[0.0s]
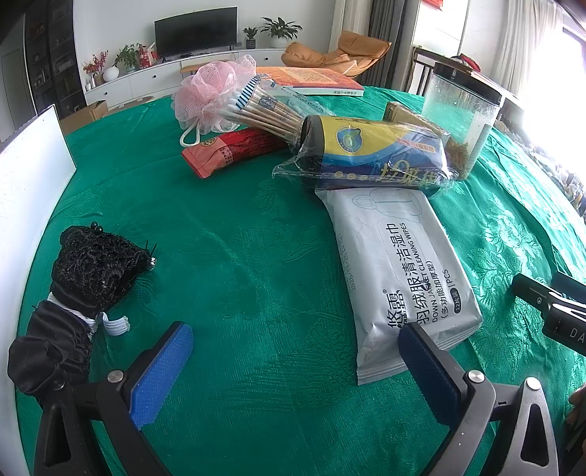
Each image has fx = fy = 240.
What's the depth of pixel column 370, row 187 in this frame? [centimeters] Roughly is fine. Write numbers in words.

Seventeen centimetres

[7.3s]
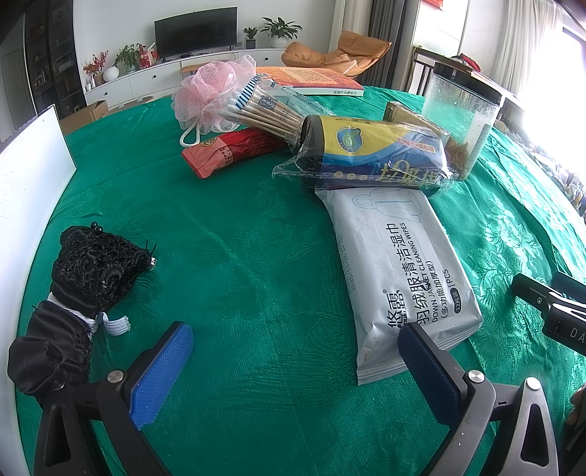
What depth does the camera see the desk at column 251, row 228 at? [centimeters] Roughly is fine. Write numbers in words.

Sixteen centimetres

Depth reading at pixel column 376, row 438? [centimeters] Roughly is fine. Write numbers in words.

Eight centimetres

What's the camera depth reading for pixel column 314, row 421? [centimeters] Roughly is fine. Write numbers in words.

Nine centimetres

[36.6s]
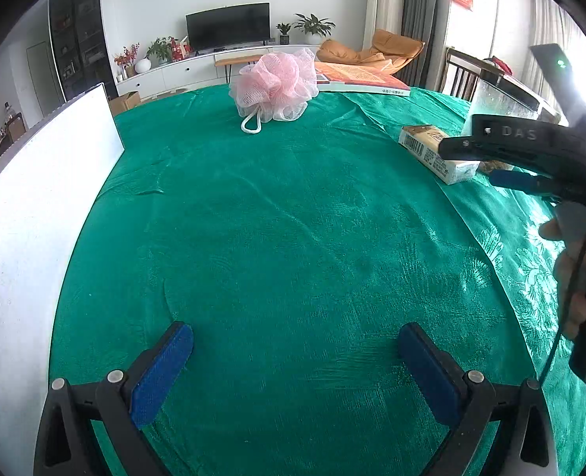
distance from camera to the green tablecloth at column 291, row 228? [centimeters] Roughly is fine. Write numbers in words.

Fifteen centimetres

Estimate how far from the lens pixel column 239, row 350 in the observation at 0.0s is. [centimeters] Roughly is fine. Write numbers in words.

Eleven centimetres

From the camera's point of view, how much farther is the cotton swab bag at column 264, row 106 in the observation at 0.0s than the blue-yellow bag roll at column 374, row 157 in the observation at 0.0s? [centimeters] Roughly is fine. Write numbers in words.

Four centimetres

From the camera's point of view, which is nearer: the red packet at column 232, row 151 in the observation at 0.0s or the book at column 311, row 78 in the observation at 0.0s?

The red packet

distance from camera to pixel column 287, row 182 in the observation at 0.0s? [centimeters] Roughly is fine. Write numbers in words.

Nineteen centimetres

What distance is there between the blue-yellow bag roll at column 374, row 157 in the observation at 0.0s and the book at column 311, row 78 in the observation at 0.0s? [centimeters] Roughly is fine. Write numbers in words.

Thirty-three centimetres

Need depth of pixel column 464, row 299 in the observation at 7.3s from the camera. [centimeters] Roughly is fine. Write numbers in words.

Eleven centimetres

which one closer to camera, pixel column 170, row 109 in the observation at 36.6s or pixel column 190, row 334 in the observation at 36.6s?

Pixel column 190, row 334 in the observation at 36.6s

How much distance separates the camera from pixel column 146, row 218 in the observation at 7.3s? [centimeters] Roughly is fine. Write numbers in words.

Sixteen centimetres

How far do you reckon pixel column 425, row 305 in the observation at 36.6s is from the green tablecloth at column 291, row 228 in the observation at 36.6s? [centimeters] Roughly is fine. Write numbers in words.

Nine centimetres

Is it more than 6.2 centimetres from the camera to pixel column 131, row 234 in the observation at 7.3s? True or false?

True

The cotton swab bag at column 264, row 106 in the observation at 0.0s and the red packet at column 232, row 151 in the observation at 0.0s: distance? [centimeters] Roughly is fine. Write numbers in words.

Five centimetres

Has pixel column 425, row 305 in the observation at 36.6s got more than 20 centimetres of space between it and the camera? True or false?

False

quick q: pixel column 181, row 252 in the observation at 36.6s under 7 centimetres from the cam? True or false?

False

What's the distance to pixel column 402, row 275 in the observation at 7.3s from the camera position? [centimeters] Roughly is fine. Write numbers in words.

Twelve centimetres

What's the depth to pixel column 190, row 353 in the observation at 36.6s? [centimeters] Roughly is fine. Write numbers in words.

Ten centimetres

